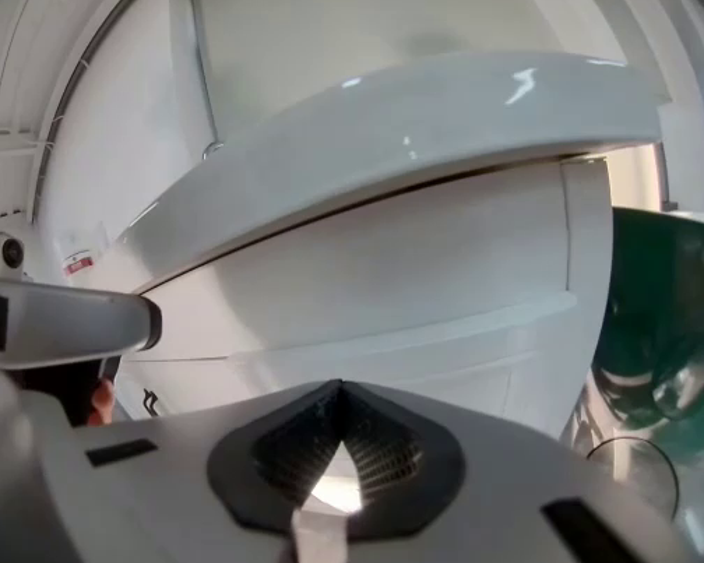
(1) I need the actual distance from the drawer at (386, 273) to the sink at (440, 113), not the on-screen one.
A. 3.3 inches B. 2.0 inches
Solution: A
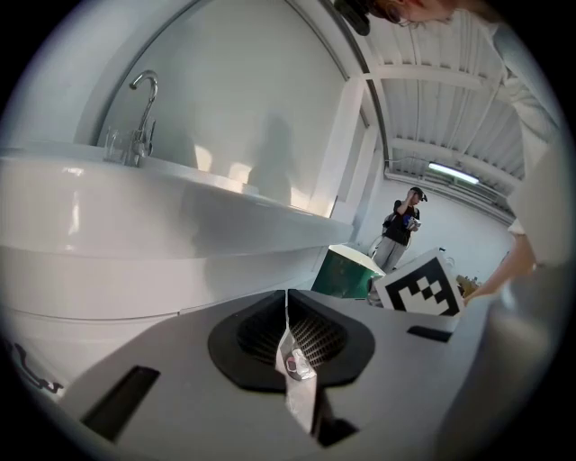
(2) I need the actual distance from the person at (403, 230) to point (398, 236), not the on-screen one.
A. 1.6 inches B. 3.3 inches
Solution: B
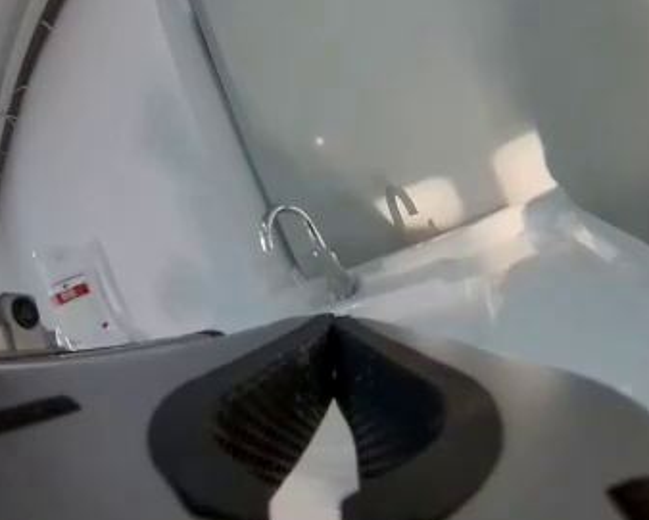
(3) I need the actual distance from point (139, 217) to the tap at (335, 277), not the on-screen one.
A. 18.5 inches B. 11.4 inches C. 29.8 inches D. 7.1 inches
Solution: C
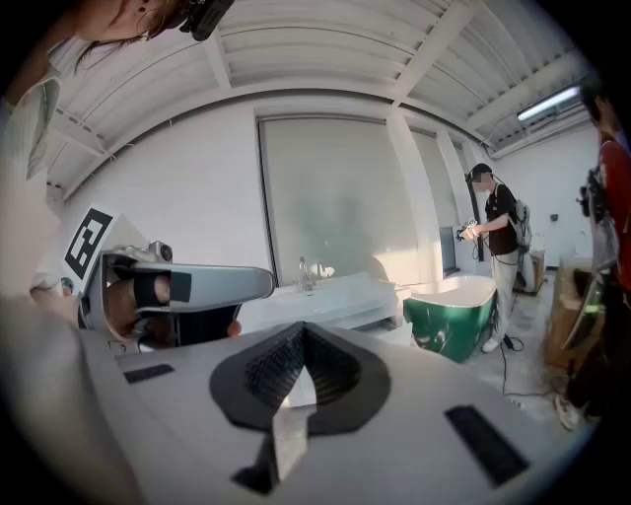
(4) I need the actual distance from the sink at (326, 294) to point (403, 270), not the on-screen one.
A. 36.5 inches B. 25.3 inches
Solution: A
